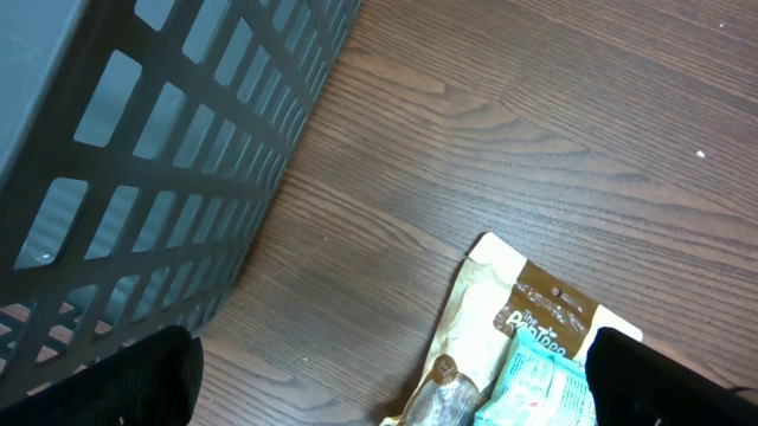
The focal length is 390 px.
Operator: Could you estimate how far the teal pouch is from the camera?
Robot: ~278 mm
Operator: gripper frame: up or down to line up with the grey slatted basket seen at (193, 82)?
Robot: up
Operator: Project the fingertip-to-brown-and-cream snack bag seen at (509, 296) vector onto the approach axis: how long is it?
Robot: ~178 mm
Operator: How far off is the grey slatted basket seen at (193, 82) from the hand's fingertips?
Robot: ~116 mm
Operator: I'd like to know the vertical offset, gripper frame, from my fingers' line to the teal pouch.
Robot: down 168 mm
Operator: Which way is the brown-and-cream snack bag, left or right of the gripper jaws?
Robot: right
